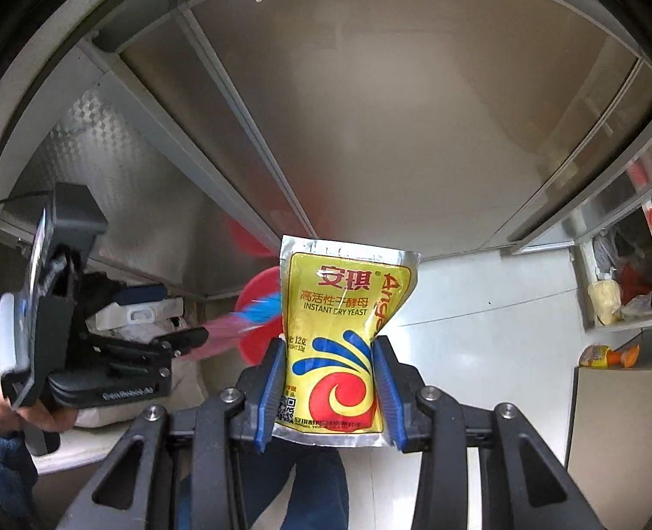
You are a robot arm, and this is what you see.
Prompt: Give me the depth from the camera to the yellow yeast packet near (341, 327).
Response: 0.105 m

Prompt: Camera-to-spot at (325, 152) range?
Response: 0.214 m

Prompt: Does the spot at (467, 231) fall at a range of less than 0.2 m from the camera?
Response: nope

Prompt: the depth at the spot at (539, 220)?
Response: 0.417 m

